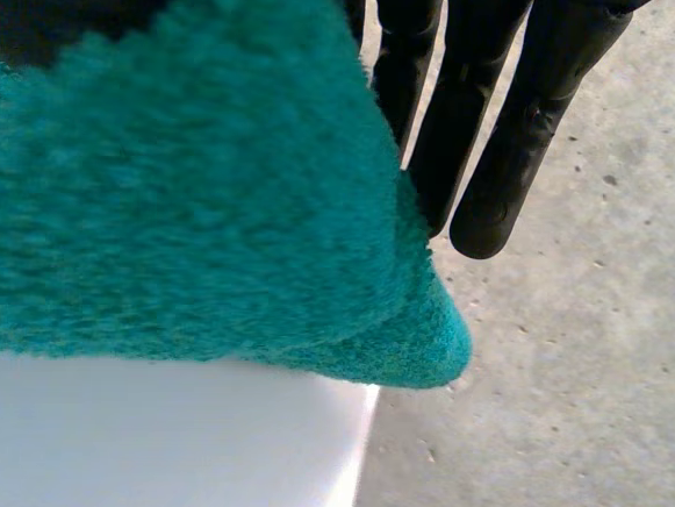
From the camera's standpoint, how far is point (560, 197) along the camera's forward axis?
44.4 cm

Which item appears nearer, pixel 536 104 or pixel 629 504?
pixel 536 104

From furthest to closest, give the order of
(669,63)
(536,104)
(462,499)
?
(462,499) → (669,63) → (536,104)

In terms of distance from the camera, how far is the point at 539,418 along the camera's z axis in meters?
0.478

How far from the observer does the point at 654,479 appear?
0.465 metres

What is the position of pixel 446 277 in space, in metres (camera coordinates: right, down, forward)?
(0.113, 0.025, 0.475)

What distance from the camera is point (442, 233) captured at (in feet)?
1.544

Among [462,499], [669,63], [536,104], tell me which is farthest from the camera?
[462,499]

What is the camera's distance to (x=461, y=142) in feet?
0.428

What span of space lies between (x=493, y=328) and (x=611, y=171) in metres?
0.190

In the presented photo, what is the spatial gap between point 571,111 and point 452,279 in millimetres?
198

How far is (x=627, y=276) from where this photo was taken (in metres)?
0.442

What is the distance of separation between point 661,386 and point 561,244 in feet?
0.566

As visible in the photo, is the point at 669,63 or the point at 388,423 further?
the point at 388,423

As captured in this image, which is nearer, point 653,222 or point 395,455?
point 653,222

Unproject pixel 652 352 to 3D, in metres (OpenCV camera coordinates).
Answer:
(0.311, 0.098, 0.448)

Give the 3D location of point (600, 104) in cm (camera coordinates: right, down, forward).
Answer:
(24.8, -14.1, 42.5)

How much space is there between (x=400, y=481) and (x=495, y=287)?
244mm

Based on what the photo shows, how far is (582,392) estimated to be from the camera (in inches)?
18.34

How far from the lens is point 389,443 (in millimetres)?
512

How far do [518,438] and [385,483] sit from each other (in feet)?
0.511

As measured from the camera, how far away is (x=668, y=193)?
42.5 centimetres

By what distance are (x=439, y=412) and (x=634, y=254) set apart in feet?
0.829
